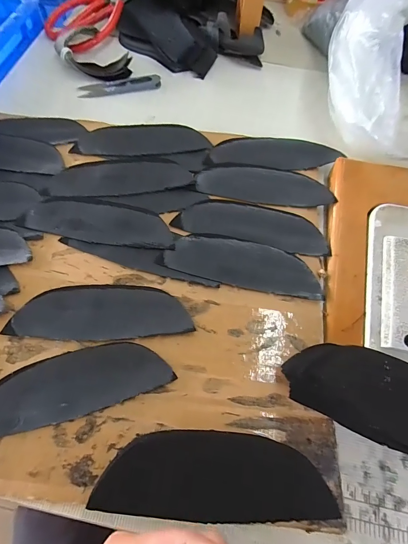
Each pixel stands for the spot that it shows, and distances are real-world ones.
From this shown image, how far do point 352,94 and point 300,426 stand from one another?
31.7 centimetres

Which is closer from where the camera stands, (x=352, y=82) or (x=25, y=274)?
(x=25, y=274)

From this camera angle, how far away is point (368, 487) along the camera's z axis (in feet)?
0.746

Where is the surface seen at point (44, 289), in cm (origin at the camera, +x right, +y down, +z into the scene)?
(-13.7, 1.5, 27.7)

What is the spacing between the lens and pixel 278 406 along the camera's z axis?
0.798 ft

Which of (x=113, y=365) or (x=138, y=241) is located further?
(x=138, y=241)

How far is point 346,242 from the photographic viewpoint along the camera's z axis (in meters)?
0.301

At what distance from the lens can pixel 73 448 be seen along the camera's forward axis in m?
0.225

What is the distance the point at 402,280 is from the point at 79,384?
27.6cm

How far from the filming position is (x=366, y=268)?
29.0 centimetres

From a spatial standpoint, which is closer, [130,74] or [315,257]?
[315,257]

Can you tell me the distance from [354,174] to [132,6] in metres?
0.392

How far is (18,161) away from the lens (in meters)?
0.334

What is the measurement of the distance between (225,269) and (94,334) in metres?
0.123

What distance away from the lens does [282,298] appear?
0.919 ft

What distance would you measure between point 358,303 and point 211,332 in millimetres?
131

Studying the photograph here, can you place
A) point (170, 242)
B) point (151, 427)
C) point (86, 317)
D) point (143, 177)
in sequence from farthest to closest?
point (143, 177) > point (170, 242) > point (86, 317) > point (151, 427)

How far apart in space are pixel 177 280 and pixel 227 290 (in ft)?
0.146

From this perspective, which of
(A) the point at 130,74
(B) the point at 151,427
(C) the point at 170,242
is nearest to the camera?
(B) the point at 151,427

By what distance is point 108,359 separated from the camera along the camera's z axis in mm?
251

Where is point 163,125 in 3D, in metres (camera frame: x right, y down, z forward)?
(-0.047, -0.170, 0.373)

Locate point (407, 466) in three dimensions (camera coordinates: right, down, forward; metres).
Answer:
(0.147, 0.141, 0.232)

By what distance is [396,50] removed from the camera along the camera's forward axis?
0.301 meters
